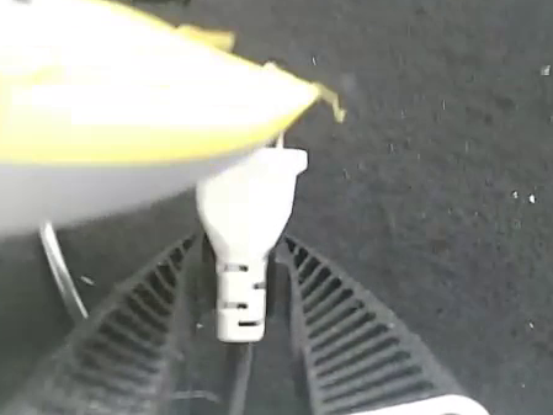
Query: Find the depth of the spot at pixel x=148, y=234. Reply in plain English.
Result: From the lens, the spot at pixel x=148, y=234 is about 17.0 centimeters away.
Query: Find the depth of the spot at pixel x=461, y=240. Reply in plain English.
Result: From the lens, the spot at pixel x=461, y=240 is about 19.0 centimeters away.
Query: Find the depth of the spot at pixel x=301, y=70. Reply in plain English.
Result: From the lens, the spot at pixel x=301, y=70 is about 20.0 centimeters away.
Query: Find the depth of the spot at pixel x=480, y=196. Reply in plain English.
Result: From the lens, the spot at pixel x=480, y=196 is about 19.8 centimeters away.
Query: Find the depth of the spot at pixel x=517, y=63. Reply in plain English.
Result: From the lens, the spot at pixel x=517, y=63 is about 22.3 centimeters away.
